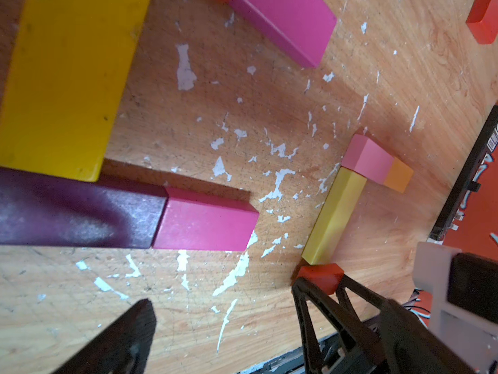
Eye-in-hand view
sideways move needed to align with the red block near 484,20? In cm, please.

The horizontal offset in the image from the tool tip to the red block near 484,20 is 23.1 cm right.

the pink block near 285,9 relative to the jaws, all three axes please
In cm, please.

Seen from the gripper's frame, the fingertips reach the pink block near 285,9 by moving 1.0 cm right, 10.7 cm up and 7.4 cm forward.

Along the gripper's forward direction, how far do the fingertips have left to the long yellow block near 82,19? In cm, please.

The forward distance from the fingertips along the tool axis to the long yellow block near 82,19 is 2.8 cm.

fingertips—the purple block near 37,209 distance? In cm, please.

The straight-line distance between the gripper tips and the purple block near 37,209 is 9.5 cm.

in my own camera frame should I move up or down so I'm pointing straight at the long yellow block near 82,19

In the wrist camera image, pointing straight at the long yellow block near 82,19 requires the gripper to move up.

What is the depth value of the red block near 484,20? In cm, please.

The distance from the camera to the red block near 484,20 is 24.2 cm.

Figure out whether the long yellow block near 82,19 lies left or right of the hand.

The side of the gripper that the long yellow block near 82,19 is on is the left.

